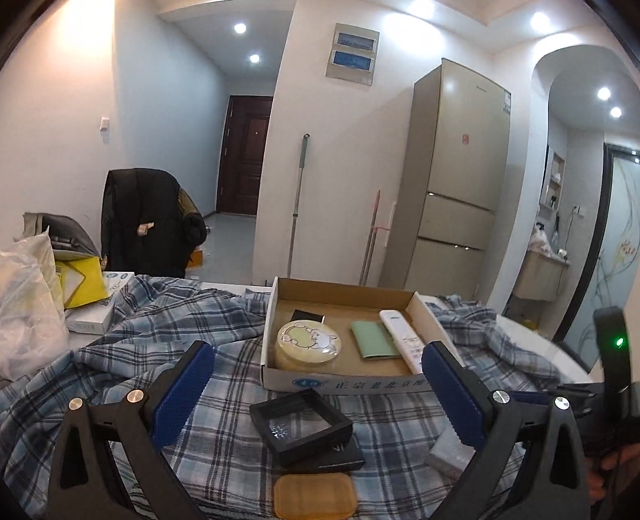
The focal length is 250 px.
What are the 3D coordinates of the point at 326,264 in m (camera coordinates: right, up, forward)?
(0.050, -0.030, 1.822)

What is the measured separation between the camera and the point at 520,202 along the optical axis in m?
1.281

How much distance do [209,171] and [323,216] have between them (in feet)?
9.384

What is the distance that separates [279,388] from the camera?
0.232m

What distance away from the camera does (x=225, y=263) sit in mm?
2283

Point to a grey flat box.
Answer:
(452, 454)

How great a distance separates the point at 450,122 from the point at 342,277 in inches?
50.59

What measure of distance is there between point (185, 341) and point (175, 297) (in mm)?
100

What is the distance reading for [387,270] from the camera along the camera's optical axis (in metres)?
1.735

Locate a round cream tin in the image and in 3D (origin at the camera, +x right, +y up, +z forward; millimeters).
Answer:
(308, 345), at (-11, -87, 245)

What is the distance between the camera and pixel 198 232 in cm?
132.2

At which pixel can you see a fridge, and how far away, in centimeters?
[454, 186], 118.4 centimeters

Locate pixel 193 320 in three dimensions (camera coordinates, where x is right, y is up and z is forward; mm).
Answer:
(-164, -77, 291)

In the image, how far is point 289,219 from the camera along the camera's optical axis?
5.591ft

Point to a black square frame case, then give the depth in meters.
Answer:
(300,425), 0.199 meters

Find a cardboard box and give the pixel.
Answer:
(274, 313)

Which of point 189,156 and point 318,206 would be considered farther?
point 189,156

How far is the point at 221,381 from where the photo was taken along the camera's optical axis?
0.235 meters

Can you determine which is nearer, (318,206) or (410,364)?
(410,364)

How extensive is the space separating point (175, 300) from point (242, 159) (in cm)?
419.7

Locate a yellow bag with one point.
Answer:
(79,280)

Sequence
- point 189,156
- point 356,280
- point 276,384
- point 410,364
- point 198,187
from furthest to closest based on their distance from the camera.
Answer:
point 198,187
point 189,156
point 356,280
point 410,364
point 276,384

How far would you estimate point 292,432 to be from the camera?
0.619 feet
